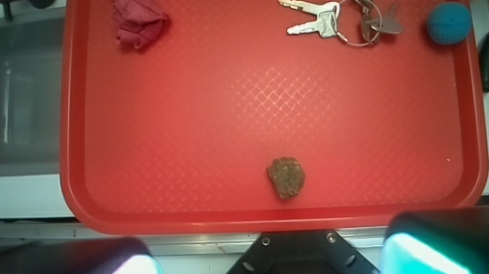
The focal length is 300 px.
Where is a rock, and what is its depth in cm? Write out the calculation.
Location: (284, 176)
Opposite edges: (278, 158), (296, 195)
Apparent size = √((296 − 278)² + (195 − 158)²) = 41 px
Real size ≈ 3.7 cm
Depth = focal length × real size / apparent size = 300 × 3.7 / 41 = 27.1 cm
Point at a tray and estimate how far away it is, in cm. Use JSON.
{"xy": [272, 223], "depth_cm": 27.4}
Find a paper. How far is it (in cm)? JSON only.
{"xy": [140, 18], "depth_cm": 28.1}
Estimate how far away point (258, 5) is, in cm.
30.2
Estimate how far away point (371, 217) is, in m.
0.278
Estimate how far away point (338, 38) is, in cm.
30.2
